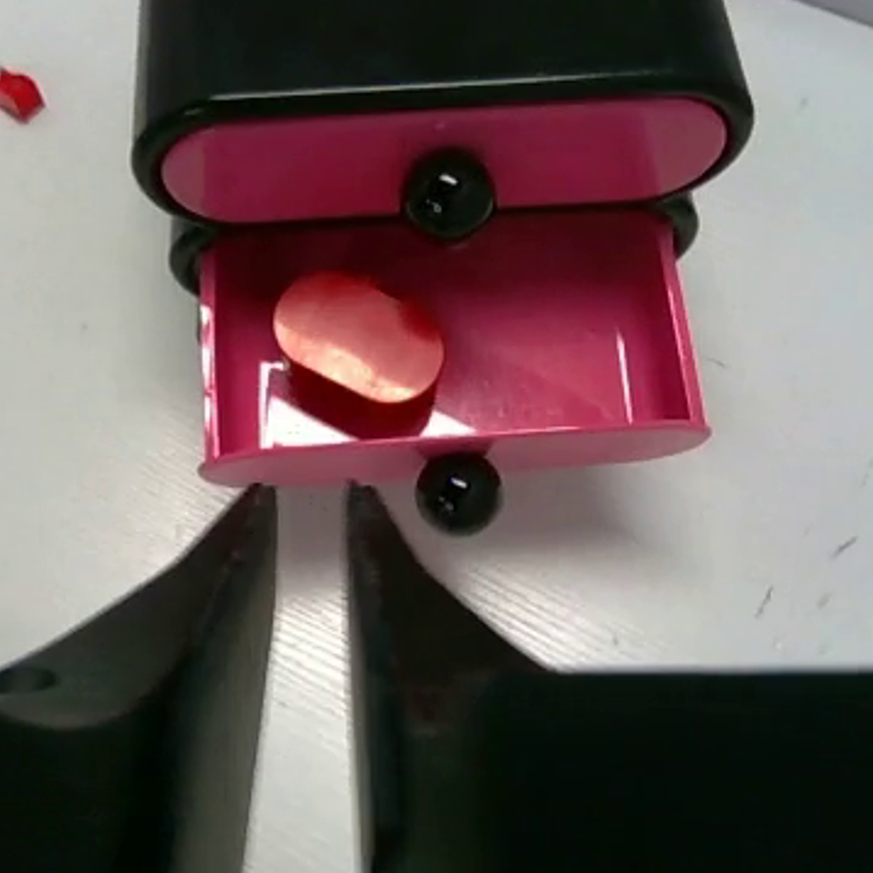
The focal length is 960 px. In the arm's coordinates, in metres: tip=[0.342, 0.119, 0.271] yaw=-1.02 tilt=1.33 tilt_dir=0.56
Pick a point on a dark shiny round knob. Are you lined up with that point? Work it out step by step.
Dark shiny round knob: at (457, 486)
Where the gripper would land if lowered straight down: (351, 722)
Gap right in the picture: about 0.037 m
Gap up in the picture: about 0.064 m
Picture right, in the arm's axes = (cos(yaw), sin(yaw)) = (cos(-1.02), sin(-1.02)) = (0.523, -0.852)
Picture up, in the arm's axes = (-sin(yaw), cos(yaw)) = (0.852, 0.523)
Move = gap right * picture right + gap up * picture up = 0.037 * (0.523, -0.852) + 0.064 * (0.852, 0.523) = (0.074, 0.002) m
Target = tip + move = (0.342, 0.119) + (0.074, 0.002) = (0.416, 0.121) m
Length of the move = sqrt(0.074^2 + 0.002^2) = 0.074 m
Lined up (within 0.02 m)? 0.074 >= 0.02, so no
